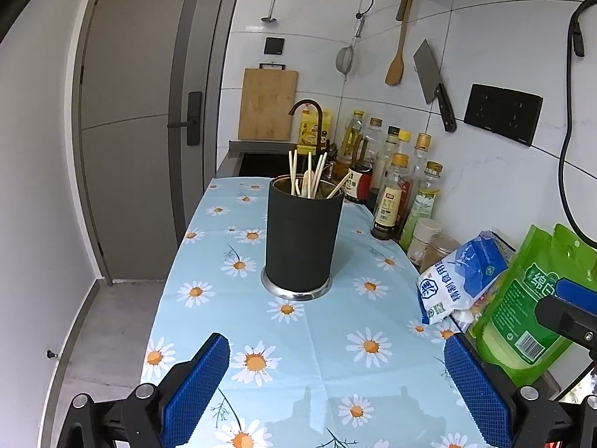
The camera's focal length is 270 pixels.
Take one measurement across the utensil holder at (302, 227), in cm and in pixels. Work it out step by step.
Actual size ≈ 10.0 cm
Edges: (266, 234), (334, 244)
Size in pixels = sqrt((334 - 266)^2 + (244 - 234)^2) = 69 px
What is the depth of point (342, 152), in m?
0.821
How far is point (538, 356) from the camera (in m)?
0.278
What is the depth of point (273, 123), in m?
1.156
